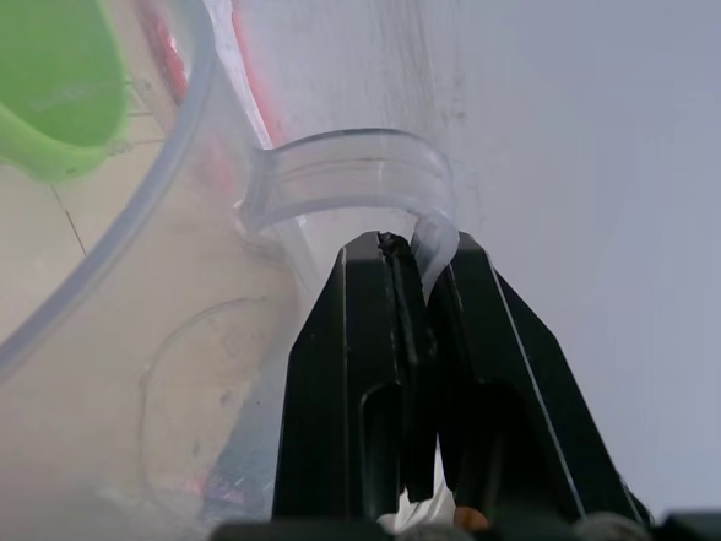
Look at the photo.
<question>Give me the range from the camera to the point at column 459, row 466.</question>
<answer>2.6 inches</answer>
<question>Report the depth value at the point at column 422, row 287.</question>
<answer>2.8 inches</answer>
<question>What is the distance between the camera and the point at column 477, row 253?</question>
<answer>2.8 inches</answer>
